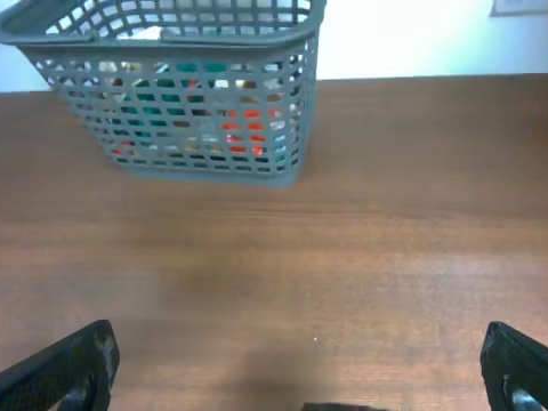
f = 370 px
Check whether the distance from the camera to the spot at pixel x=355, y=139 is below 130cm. yep
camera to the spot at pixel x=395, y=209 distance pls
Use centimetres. around 58.3cm
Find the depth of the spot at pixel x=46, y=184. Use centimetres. around 71.7cm
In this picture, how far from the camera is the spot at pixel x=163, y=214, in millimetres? around 632mm
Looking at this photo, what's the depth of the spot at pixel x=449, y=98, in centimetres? around 76.3cm
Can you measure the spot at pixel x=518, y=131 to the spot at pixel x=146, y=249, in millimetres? around 700mm
